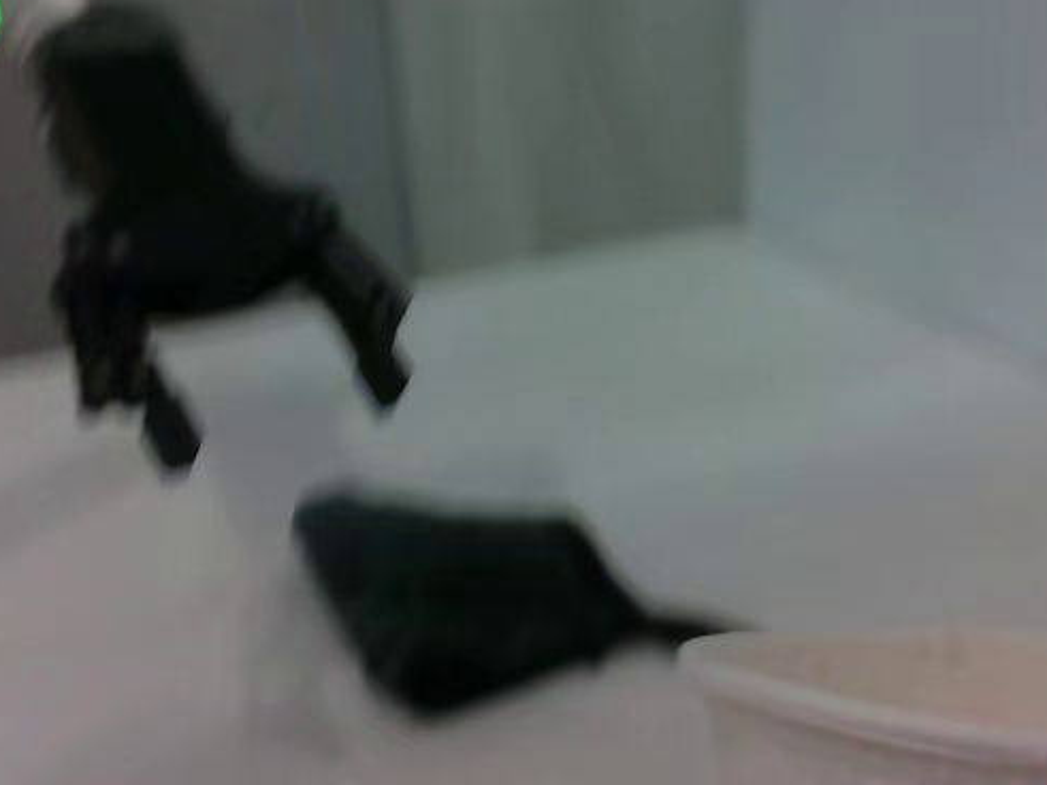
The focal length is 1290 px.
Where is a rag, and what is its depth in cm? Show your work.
Position in the image: (459, 594)
Opposite edges: (492, 696), (515, 517)
Span in the image = √((515 − 492)² + (696 − 517)²) = 180 px
Actual span ≈ 5.9 cm
Depth = focal length × actual span ÷ span in the image = 1290 × 5.9 ÷ 180 = 42.3 cm
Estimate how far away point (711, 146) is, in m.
1.157
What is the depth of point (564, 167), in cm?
139.2
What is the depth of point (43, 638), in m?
0.465
